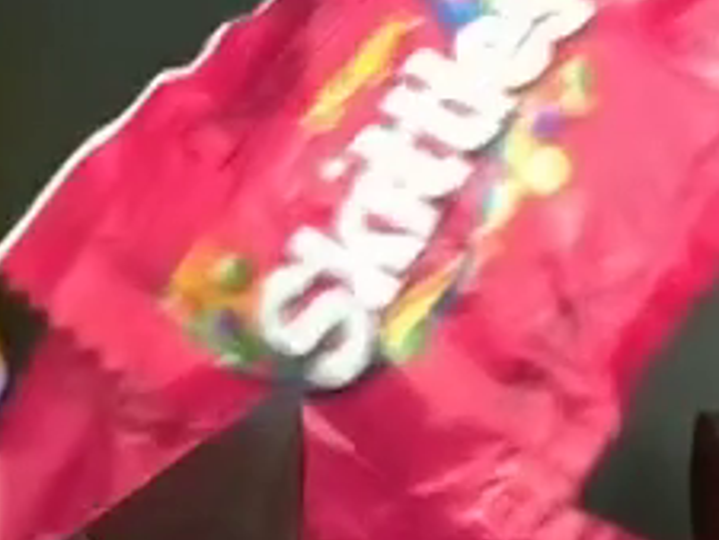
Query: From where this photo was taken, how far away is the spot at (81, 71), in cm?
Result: 13.8
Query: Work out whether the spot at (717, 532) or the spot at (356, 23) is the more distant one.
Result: spot at (356, 23)
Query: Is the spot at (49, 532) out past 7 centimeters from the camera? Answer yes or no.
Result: yes
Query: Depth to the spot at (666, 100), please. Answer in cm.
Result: 12.2
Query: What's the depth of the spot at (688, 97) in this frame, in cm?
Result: 12.2
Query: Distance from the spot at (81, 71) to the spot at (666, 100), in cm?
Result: 7.5
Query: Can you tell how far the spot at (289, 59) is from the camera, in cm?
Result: 12.6
